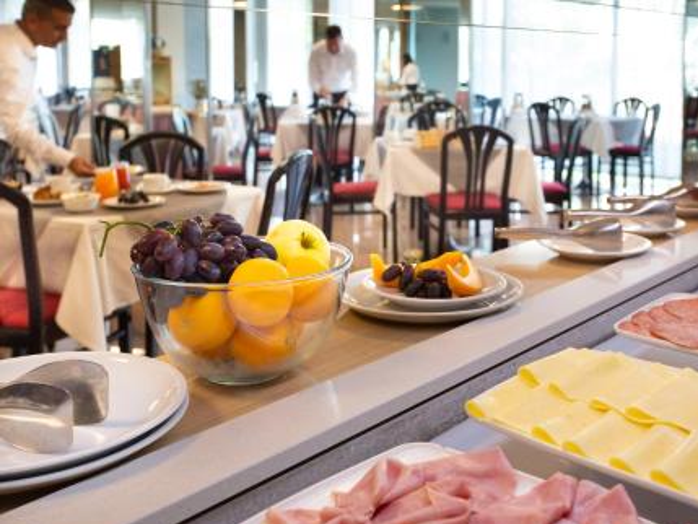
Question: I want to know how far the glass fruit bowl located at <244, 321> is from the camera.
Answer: 1.66 m

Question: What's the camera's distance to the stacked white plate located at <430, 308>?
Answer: 2.02 m

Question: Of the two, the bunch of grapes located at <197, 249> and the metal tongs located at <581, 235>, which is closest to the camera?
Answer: the bunch of grapes

